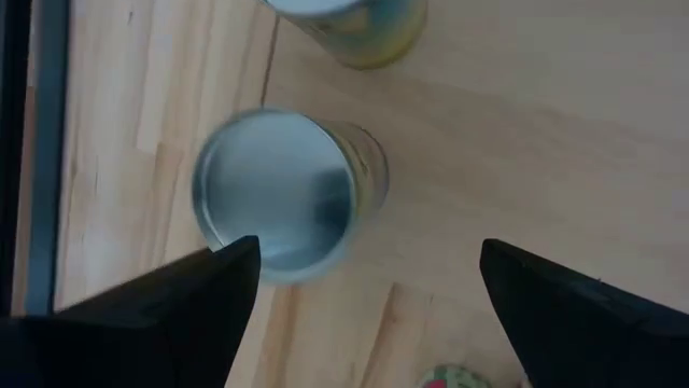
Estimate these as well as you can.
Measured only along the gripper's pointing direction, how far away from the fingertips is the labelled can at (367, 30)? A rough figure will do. 6cm
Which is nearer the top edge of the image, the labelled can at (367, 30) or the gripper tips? the labelled can at (367, 30)
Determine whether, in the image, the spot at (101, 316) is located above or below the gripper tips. below
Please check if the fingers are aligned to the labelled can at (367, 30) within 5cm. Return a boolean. false
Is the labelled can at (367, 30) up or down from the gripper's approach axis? up
